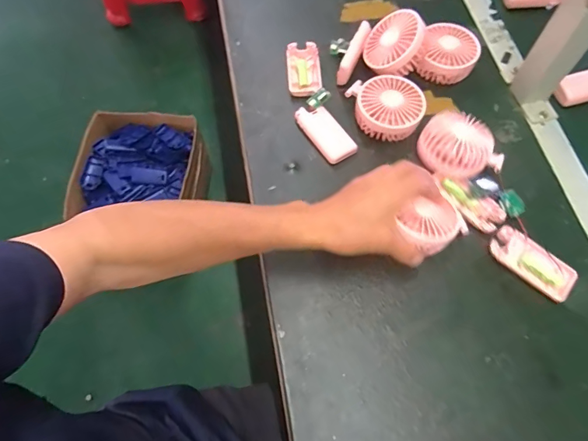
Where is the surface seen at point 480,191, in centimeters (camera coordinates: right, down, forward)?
(22.4, -3.5, 50.2)

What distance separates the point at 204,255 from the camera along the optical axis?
42.5 centimetres

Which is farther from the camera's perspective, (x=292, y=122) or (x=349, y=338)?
(x=292, y=122)

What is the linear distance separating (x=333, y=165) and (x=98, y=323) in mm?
931

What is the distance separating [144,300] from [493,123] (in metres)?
1.002

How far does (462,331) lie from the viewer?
0.460 m

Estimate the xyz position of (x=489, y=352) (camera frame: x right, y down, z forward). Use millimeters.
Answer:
(212, 142, 454)

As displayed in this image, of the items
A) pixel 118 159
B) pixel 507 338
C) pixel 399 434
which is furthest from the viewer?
pixel 118 159

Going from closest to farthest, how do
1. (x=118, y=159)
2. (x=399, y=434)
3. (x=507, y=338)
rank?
1. (x=399, y=434)
2. (x=507, y=338)
3. (x=118, y=159)

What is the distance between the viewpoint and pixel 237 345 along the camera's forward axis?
1.158 metres

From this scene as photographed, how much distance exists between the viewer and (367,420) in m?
0.421

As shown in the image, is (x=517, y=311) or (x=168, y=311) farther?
(x=168, y=311)

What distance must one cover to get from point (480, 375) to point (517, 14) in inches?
23.49

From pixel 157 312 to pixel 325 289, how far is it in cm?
84.5

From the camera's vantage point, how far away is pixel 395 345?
0.455 meters

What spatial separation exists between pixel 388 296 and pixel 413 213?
98 mm

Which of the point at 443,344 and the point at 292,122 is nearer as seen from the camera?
the point at 443,344

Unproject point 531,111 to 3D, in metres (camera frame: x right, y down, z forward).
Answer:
(0.333, -0.153, 0.588)

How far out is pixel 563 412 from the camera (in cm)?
43.1

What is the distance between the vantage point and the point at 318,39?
0.648 m

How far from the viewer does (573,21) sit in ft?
1.576

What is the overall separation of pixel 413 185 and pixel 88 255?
32.6 centimetres

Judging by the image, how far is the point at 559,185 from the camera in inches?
21.60
